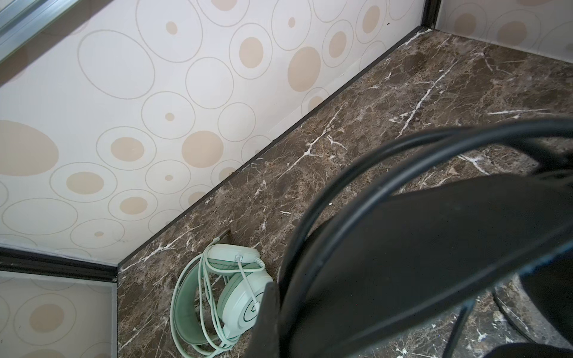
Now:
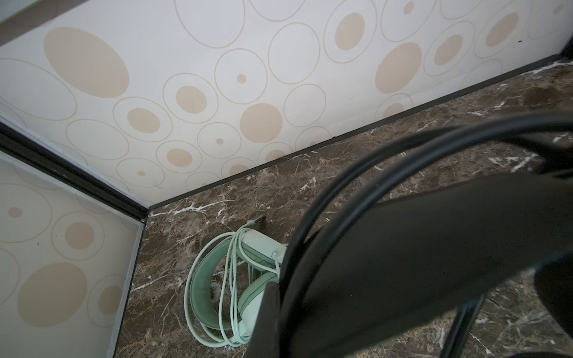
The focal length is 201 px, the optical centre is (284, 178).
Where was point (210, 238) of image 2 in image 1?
[183, 268]
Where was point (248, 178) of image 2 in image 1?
[207, 202]
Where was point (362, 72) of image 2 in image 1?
[275, 80]
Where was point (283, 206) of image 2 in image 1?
[243, 214]
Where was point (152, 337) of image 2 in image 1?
out of view
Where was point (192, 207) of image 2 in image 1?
[161, 247]
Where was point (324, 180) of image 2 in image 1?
[273, 179]
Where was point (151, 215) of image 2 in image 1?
[122, 270]
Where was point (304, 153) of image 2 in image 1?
[251, 162]
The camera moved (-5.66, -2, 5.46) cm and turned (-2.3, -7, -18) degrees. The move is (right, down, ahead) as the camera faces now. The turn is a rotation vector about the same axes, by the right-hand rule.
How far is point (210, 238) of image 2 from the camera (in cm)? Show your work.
Match in image 1: (183, 268)
Lens distortion: small, but non-square pixels can throw off triangulation
Depth by eye ≈ 47.0 cm
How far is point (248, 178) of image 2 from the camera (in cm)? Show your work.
Match in image 1: (207, 202)
Lens distortion: small
Without the rotation = (207, 202) rotated by (2.3, 7, 18) degrees = (232, 173)
Shift in x = 232 - 248 = -16 px
Pixels from centre = 232 - 284 = -52 px
Depth = (focal length * move right - pixels from centre * move ahead) / shift = (201 * (-5.66) - (-52) * 5.46) / (-16) = (-1137.66 - (-283.92)) / (-16) = -853.74 / (-16) = 53.4 cm
